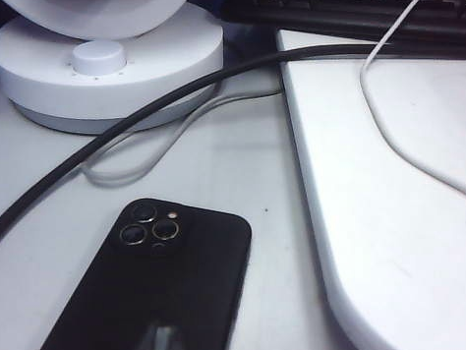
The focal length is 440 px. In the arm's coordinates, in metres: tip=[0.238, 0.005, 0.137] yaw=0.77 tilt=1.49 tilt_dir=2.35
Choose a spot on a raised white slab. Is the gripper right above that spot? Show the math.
Raised white slab: pixel (394, 242)
Spot straight below the gripper: below the picture
Error right in the picture ≈ 0.091 m
Error up in the picture ≈ 0.088 m
Picture right, in the arm's axes = (cos(yaw), sin(yaw)) = (cos(0.77), sin(0.77)) = (0.718, 0.696)
Picture up, in the arm's axes = (-sin(yaw), cos(yaw)) = (-0.696, 0.718)
Move = error right * picture right + error up * picture up = 0.091 * (0.718, 0.696) + 0.088 * (-0.696, 0.718) = (0.004, 0.127) m
Target = tip + move = (0.238, 0.005) + (0.004, 0.127) = (0.242, 0.132) m
Length of the move = sqrt(0.004^2 + 0.127^2) = 0.127 m
Lined up (within 0.02 m)? 0.127 >= 0.02, so no
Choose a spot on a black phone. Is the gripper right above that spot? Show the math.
Black phone: pixel (169, 281)
Spot straight below the gripper: below the picture
Error right in the picture ≈ -0.013 m
Error up in the picture ≈ 0.094 m
Picture right, in the arm's axes = (cos(yaw), sin(yaw)) = (cos(0.77), sin(0.77)) = (0.718, 0.696)
Picture up, in the arm's axes = (-sin(yaw), cos(yaw)) = (-0.696, 0.718)
Move = error right * picture right + error up * picture up = -0.013 * (0.718, 0.696) + 0.094 * (-0.696, 0.718) = (-0.075, 0.058) m
Target = tip + move = (0.238, 0.005) + (-0.075, 0.058) = (0.163, 0.063) m
Length of the move = sqrt((-0.075)^2 + 0.058^2) = 0.095 m
Lined up (within 0.02 m)? 0.095 >= 0.02, so no
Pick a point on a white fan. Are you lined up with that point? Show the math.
White fan: pixel (104, 54)
Spot straight below the gripper: below the picture
Error right in the picture ≈ -0.073 m
Error up in the picture ≈ 0.265 m
Picture right, in the arm's axes = (cos(yaw), sin(yaw)) = (cos(0.77), sin(0.77)) = (0.718, 0.696)
Picture up, in the arm's axes = (-sin(yaw), cos(yaw)) = (-0.696, 0.718)
Move = error right * picture right + error up * picture up = -0.073 * (0.718, 0.696) + 0.265 * (-0.696, 0.718) = (-0.237, 0.139) m
Target = tip + move = (0.238, 0.005) + (-0.237, 0.139) = (0.001, 0.144) m
Length of the move = sqrt((-0.237)^2 + 0.139^2) = 0.275 m
Lined up (within 0.02 m)? 0.275 >= 0.02, so no
